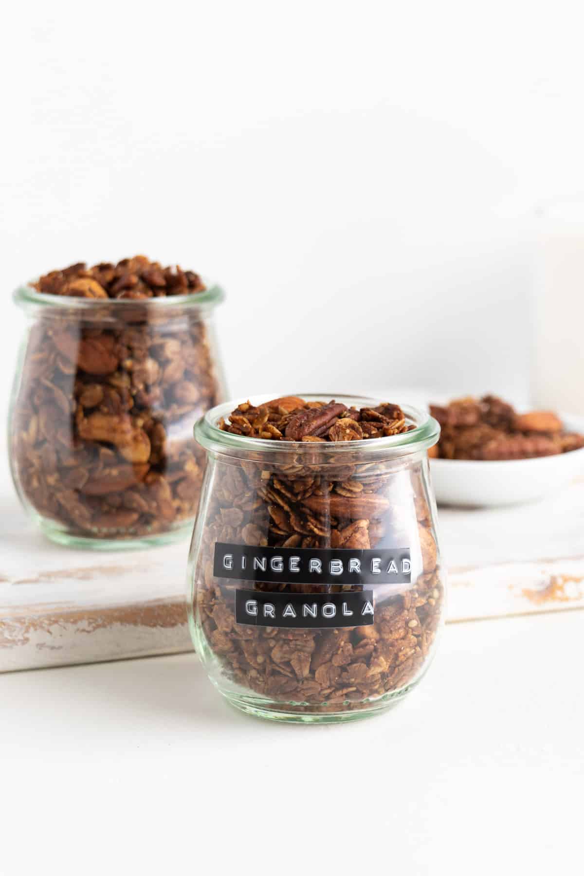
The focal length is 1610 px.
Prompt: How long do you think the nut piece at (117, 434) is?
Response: 0.025 metres

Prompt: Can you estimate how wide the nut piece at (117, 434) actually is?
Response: 0.011 metres

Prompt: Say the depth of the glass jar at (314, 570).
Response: 0.429 metres

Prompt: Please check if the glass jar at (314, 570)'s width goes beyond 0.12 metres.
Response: no

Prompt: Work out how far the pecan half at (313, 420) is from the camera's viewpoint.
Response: 0.439 metres

